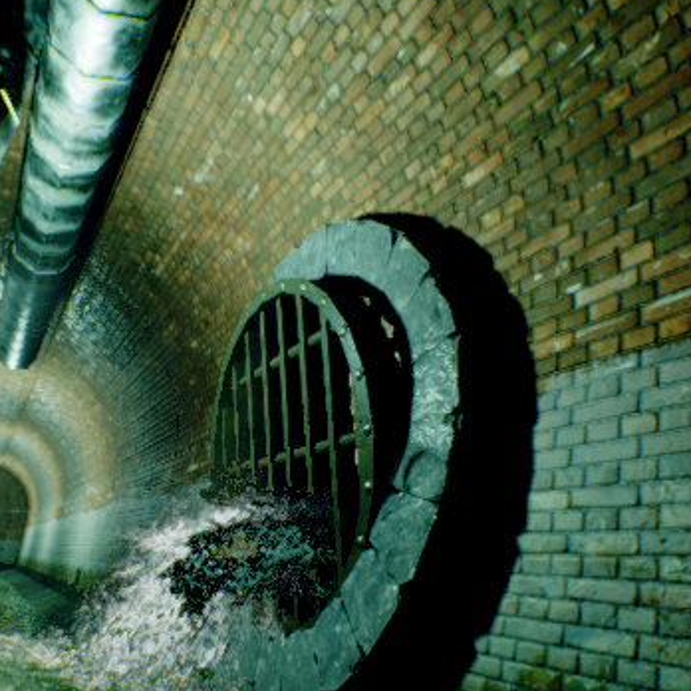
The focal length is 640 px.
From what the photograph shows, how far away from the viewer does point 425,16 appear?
3820 mm

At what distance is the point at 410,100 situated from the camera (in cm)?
410

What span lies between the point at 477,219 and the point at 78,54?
2.46 meters

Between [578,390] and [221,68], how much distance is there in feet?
11.5

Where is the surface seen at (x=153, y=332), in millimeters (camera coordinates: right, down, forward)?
(-2616, -160, 8369)

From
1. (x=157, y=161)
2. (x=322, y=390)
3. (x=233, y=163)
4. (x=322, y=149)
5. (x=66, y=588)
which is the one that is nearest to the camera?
(x=322, y=390)

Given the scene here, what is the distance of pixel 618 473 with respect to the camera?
267cm

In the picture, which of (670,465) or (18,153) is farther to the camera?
(18,153)

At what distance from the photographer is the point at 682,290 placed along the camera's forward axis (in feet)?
8.92

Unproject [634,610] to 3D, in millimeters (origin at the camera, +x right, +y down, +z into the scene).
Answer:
(1034, 978, 2399)

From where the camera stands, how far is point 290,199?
525 centimetres

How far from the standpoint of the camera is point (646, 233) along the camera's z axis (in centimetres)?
294

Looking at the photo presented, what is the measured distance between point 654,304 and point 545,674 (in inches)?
61.1

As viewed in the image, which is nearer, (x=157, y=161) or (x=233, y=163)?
(x=233, y=163)

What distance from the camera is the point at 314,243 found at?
4.87 m

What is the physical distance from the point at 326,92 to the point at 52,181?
2163 mm

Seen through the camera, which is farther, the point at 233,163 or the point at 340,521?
the point at 233,163

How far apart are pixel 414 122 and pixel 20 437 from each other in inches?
765

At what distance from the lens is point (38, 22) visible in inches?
146

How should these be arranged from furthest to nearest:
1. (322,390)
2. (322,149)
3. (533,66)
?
(322,149)
(322,390)
(533,66)

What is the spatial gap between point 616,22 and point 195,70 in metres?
2.99

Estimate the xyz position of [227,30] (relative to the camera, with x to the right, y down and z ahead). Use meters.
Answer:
(-0.85, -2.13, 4.58)

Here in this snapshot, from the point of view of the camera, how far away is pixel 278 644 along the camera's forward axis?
12.5 feet
